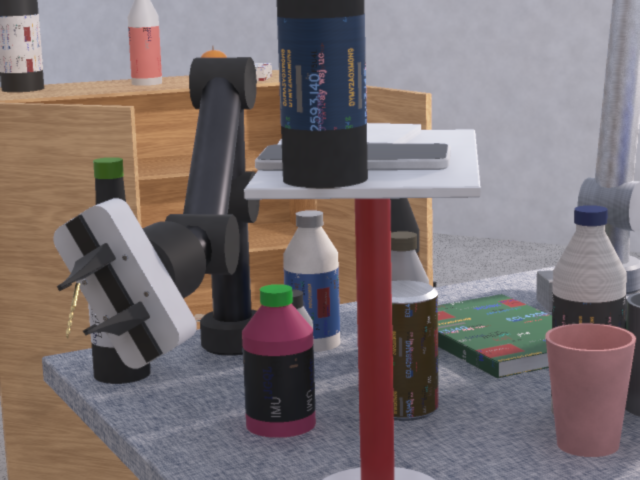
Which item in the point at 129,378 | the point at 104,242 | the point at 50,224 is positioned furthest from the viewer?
the point at 50,224

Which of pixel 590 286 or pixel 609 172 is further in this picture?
pixel 609 172

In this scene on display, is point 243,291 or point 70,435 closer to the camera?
point 243,291

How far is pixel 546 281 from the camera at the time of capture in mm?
1600

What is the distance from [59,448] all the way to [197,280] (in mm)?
1685

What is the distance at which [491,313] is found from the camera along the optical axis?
1.540 meters

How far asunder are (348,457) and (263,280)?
1.935m

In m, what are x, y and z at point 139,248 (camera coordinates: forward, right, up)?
(1.095, -0.147, -0.007)

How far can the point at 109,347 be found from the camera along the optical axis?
4.557ft

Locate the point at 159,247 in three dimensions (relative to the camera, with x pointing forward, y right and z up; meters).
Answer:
(1.116, -0.133, -0.006)

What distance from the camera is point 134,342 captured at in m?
1.091

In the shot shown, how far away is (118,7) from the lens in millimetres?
5679

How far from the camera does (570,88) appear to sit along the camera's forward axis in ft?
15.815

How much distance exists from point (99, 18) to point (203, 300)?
2.941 m

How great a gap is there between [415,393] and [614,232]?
499 millimetres

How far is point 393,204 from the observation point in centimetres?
141.4

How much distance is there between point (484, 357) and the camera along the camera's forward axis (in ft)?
4.590
